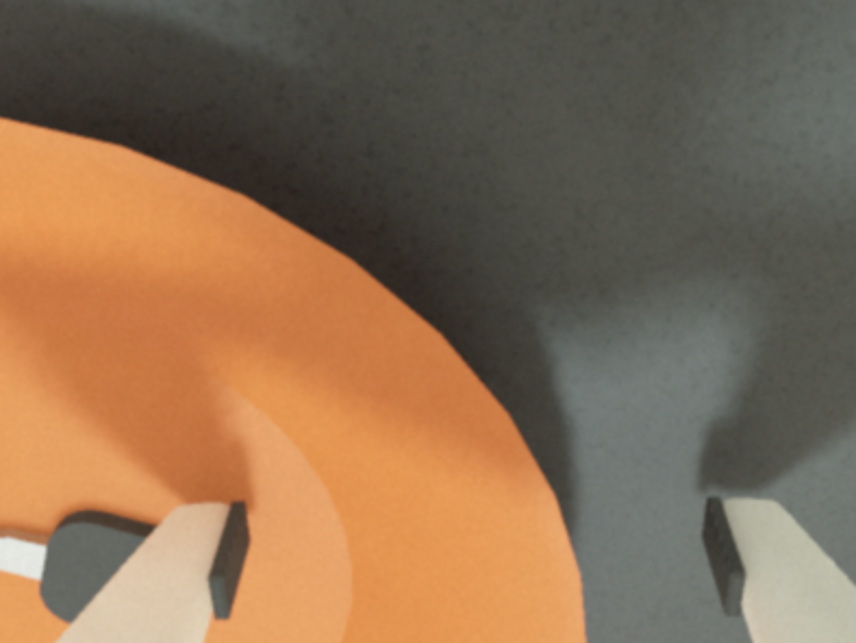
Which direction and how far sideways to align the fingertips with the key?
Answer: Left 6.2 centimetres.
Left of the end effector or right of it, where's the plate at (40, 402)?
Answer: Left.
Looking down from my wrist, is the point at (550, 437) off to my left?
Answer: No.
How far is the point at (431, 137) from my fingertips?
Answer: 5.1 centimetres.
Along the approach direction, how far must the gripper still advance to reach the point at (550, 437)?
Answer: 0.7 centimetres.
